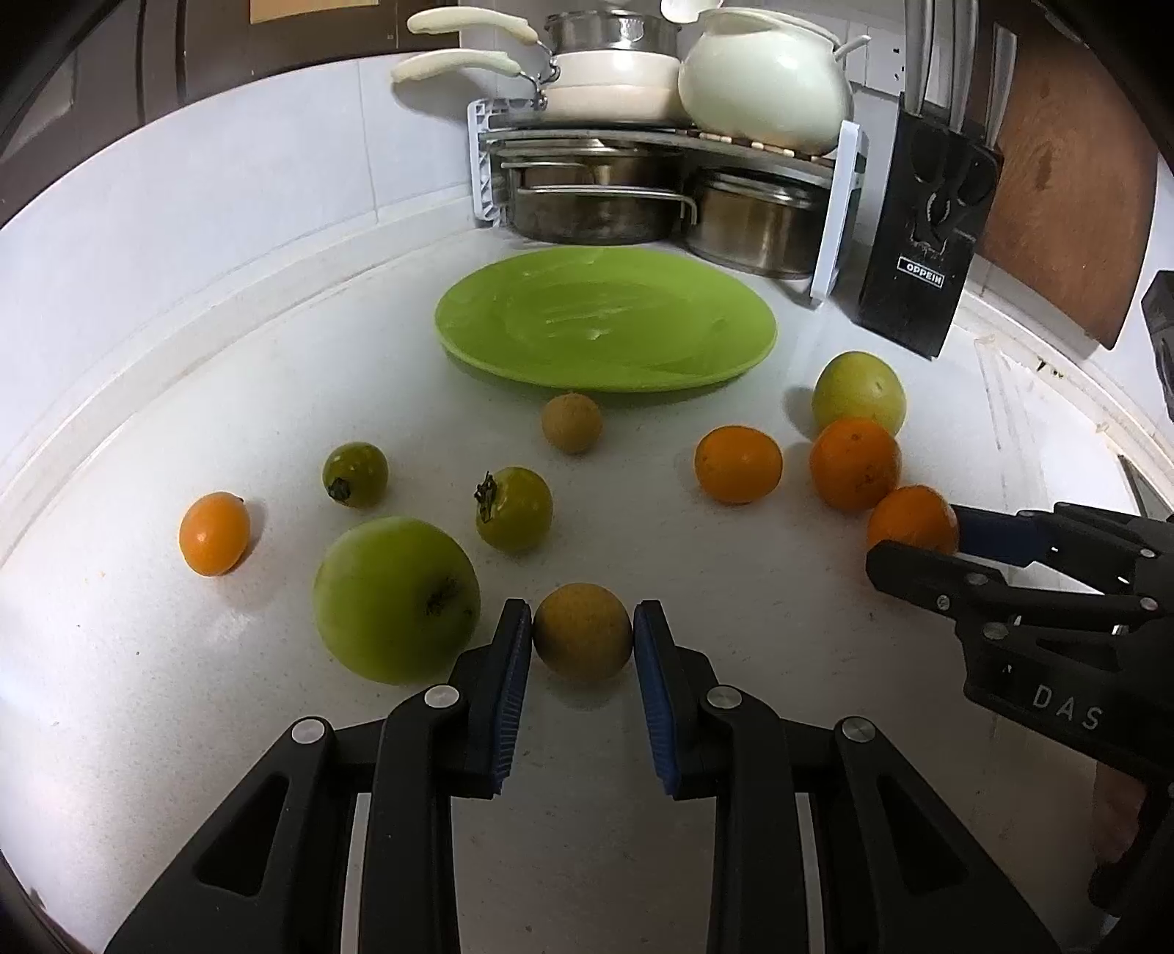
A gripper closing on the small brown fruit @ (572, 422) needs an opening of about 2.6 cm.
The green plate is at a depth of 28.1 cm.
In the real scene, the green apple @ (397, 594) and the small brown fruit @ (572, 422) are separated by 10.7 cm, point to point.
